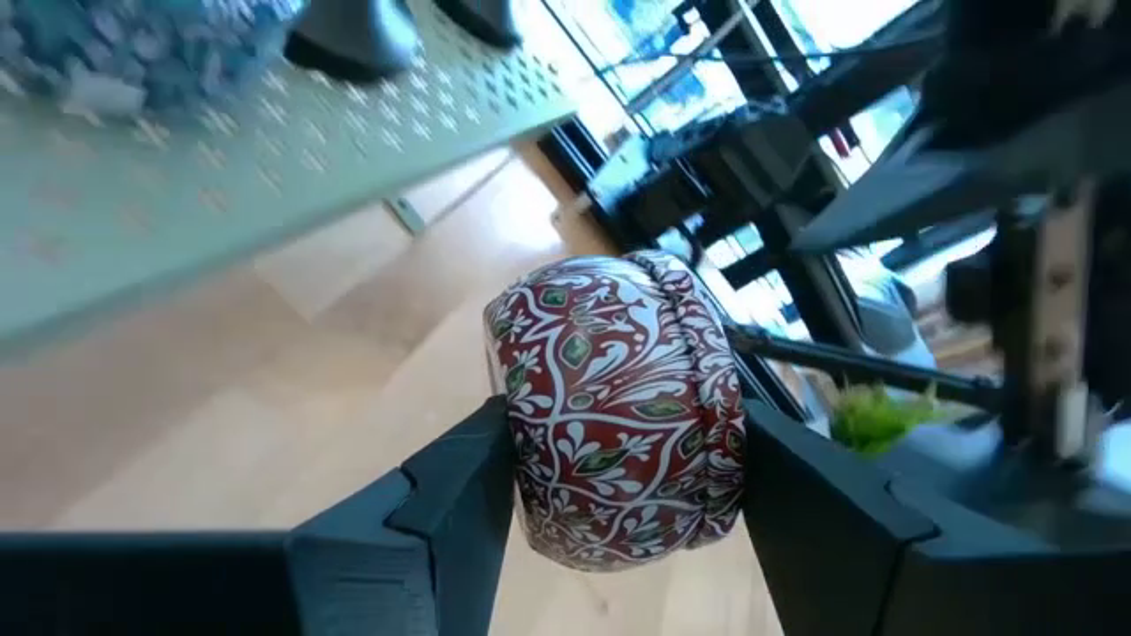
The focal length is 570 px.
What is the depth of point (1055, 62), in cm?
13.0
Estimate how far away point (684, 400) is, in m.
0.093
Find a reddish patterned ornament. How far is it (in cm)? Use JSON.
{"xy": [614, 373], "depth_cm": 9.4}
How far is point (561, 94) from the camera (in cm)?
27.9
